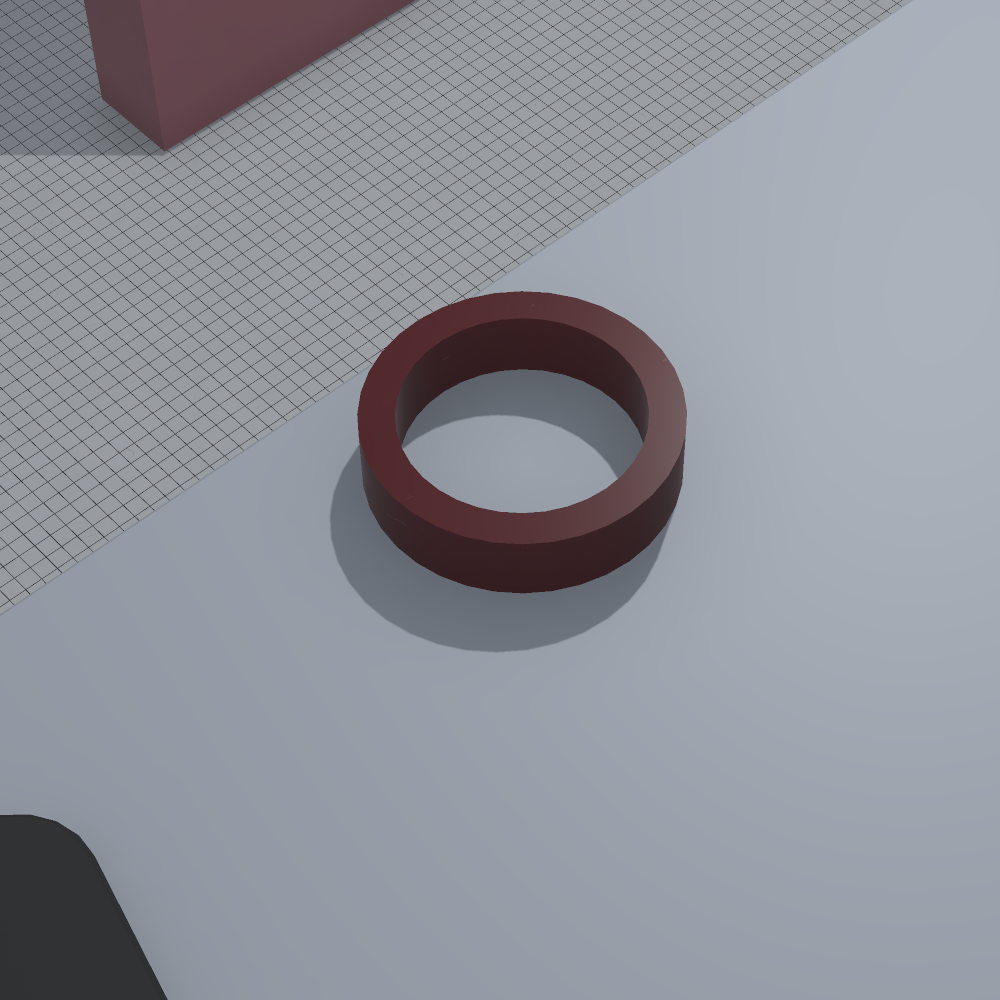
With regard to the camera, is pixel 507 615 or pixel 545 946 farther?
pixel 507 615

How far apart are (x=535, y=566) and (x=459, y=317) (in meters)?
0.091

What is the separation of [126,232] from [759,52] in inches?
18.34

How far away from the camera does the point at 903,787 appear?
708mm

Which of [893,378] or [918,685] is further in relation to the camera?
[893,378]

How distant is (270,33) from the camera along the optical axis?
1.750 metres

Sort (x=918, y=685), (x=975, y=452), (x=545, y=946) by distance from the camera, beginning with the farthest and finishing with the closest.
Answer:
1. (x=975, y=452)
2. (x=918, y=685)
3. (x=545, y=946)

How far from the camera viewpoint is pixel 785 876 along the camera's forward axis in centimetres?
69.1

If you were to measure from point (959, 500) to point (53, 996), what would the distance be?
305 mm

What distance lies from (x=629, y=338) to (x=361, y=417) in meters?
0.087

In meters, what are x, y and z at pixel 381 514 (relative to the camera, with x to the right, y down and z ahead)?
(-0.035, 0.004, 0.760)

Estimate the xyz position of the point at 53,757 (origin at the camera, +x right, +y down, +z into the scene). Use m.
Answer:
(-0.126, 0.073, 0.718)

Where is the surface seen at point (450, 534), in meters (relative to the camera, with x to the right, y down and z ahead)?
(-0.014, 0.010, 0.736)

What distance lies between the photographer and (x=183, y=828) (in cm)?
70.3

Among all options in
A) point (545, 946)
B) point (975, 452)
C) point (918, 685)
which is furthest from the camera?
point (975, 452)

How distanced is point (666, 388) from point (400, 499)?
0.089m

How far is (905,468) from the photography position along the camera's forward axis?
77.8 cm

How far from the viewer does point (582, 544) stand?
73.7 centimetres

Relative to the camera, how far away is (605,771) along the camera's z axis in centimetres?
71.3

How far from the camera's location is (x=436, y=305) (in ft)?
5.449

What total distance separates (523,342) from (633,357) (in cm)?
3.9

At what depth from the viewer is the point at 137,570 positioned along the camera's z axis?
2.488 ft
